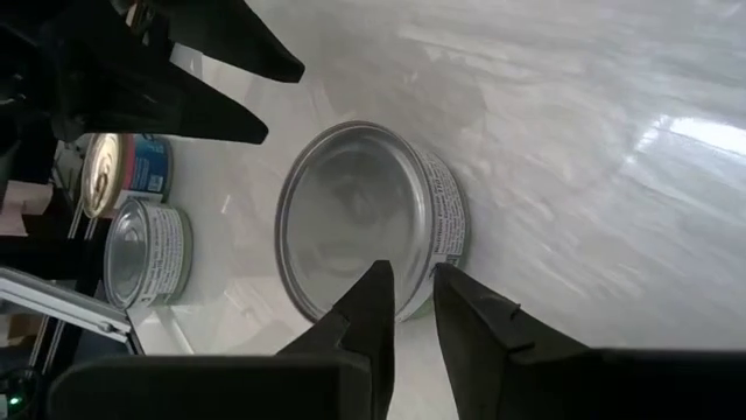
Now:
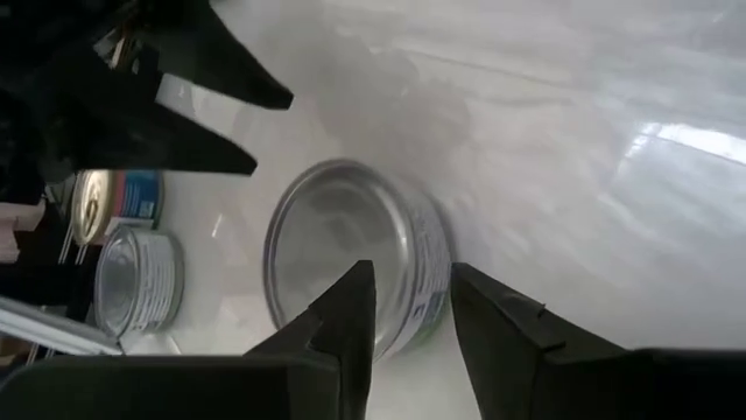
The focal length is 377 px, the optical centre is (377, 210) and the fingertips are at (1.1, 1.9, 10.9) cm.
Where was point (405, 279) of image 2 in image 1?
[421, 240]
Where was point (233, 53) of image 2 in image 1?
[244, 18]
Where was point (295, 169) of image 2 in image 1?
[307, 138]
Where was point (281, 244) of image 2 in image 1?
[292, 215]
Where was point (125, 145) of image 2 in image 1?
[137, 107]
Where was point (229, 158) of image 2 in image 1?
[240, 123]
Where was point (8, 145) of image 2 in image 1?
[19, 96]
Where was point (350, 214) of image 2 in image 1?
[365, 182]
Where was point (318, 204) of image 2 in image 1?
[331, 172]
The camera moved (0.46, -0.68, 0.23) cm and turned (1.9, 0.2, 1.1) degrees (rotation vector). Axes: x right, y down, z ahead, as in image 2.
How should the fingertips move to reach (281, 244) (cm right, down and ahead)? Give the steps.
Match in image 1: (292, 215)
Lens distortion: small
Without the rotation = (292, 215) rotated by (-1.9, -0.2, -1.1) degrees = (291, 229)
Parallax in y = 229 − 244 = -15 px
Pixels from centre = 229 − 210 = 19 px
Depth = (focal length × move down − pixels from centre × move ahead) / parallax = (377 × (-0.68) − 19 × 0.23) / (-15) = (-256.36 − 4.37) / (-15) = -260.73 / (-15) = 17.4 cm
Right of the camera = (x − centre x) × depth / focal length = (281 − 377) × 17.4 / 377 = -4.4 cm
Down from the camera = (y − centre y) × depth / focal length = (244 − 210) × 17.4 / 377 = 1.6 cm
Offset = (right, down, depth) − fingertips = (-4.4, 1.6, 17.4) − (1.1, 1.9, 10.9) = (-5.5, -0.3, 6.5) cm
Between the fingers? no
